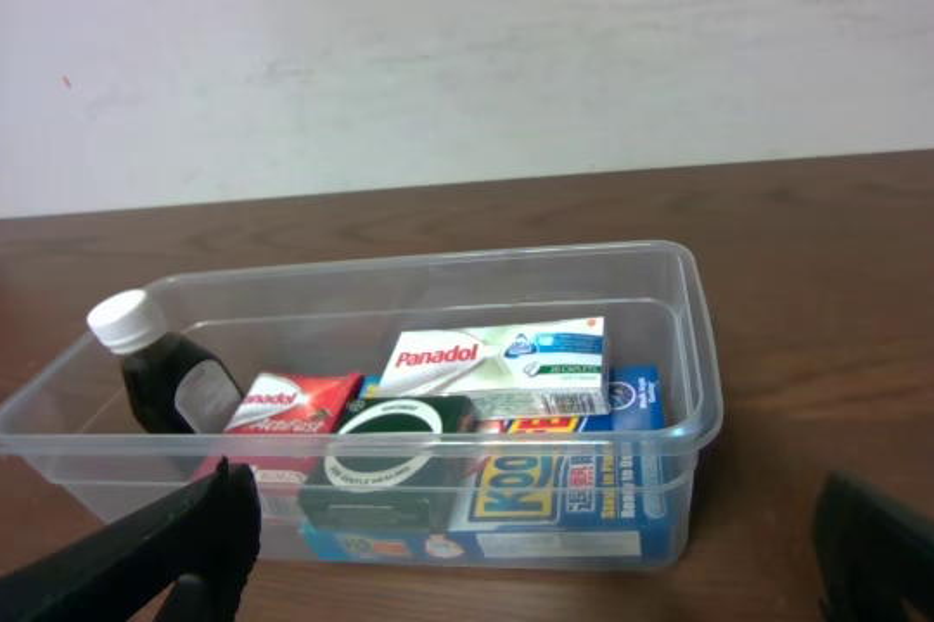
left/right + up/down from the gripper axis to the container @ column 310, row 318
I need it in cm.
left by 13.9 centimetres and down by 7.7 centimetres

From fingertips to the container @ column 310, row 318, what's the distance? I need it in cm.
roughly 28.5 centimetres

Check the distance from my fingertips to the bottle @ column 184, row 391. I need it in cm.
roughly 28.5 centimetres

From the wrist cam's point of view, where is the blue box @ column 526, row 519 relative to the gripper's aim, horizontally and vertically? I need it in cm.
left by 0.4 centimetres and down by 10.6 centimetres

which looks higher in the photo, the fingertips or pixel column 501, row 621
the fingertips

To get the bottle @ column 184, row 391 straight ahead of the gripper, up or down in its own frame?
down

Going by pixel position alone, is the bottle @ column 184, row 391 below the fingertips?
no

